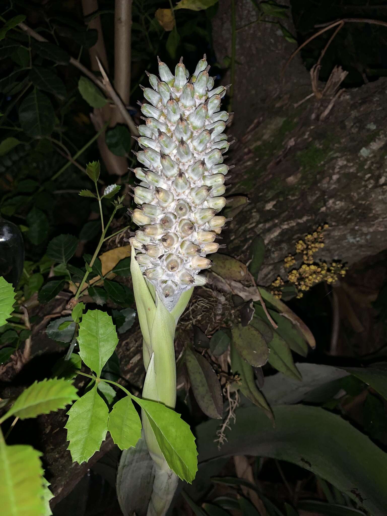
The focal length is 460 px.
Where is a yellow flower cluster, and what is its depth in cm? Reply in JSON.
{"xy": [308, 266], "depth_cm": 35.0}
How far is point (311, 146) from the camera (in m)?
0.354
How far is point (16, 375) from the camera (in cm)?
28.4
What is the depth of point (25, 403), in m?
0.149
